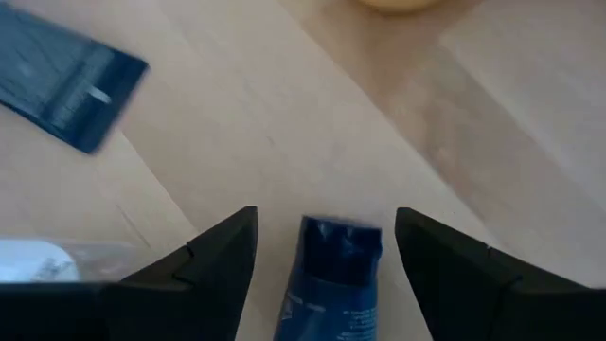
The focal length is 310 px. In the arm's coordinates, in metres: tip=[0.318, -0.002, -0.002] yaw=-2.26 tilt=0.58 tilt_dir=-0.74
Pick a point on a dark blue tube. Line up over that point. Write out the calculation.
Dark blue tube: pixel (330, 275)
Going straight down, the gripper lands at: (331, 220)
Error right in the picture ≈ -0.002 m
Error up in the picture ≈ -0.017 m
Picture right, in the arm's axes = (cos(yaw), sin(yaw)) = (cos(-2.26), sin(-2.26)) = (-0.636, -0.772)
Picture up, in the arm's axes = (-sin(yaw), cos(yaw)) = (0.772, -0.636)
Move = error right × picture right + error up × picture up = -0.002 × (-0.636, -0.772) + (-0.017) × (0.772, -0.636) = (-0.012, 0.012) m
Target = tip + move = (0.318, -0.002) + (-0.012, 0.012) = (0.306, 0.010) m
Length of the move = √((-0.012)² + 0.012²) = 0.017 m
Lined up to begin with (within 0.02 m)? 0.017 < 0.02, so yes
